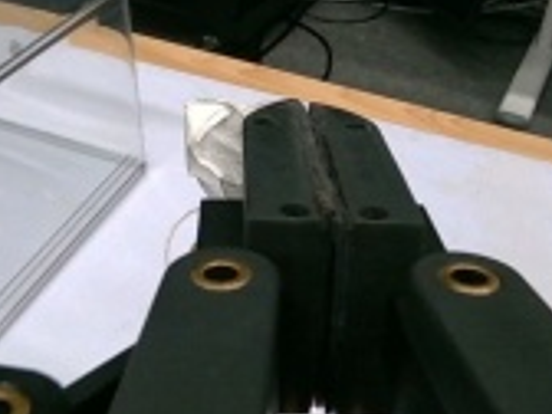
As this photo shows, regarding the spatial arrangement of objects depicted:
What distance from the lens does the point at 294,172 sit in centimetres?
9.4

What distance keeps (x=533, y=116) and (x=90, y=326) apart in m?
1.491

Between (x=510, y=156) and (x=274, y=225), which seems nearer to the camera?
(x=274, y=225)

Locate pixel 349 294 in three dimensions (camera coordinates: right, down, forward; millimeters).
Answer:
(8, 10, 83)

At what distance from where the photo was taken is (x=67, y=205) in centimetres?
32.4

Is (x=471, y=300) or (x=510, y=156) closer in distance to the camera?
(x=471, y=300)

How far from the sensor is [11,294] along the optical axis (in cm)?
30.6

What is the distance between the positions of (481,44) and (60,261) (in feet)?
5.571

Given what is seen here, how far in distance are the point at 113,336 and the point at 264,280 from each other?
0.247m

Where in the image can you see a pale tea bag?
(211,142)

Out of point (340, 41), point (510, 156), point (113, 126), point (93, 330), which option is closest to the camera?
point (93, 330)

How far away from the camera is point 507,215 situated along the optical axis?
1.206 ft

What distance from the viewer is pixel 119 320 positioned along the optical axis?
312 mm

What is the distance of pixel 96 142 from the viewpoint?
1.096 feet

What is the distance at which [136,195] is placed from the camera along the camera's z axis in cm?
37.3

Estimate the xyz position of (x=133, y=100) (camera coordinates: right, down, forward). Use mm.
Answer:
(-73, -54, 356)

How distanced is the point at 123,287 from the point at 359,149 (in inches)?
9.49

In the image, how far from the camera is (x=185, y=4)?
1.529 metres
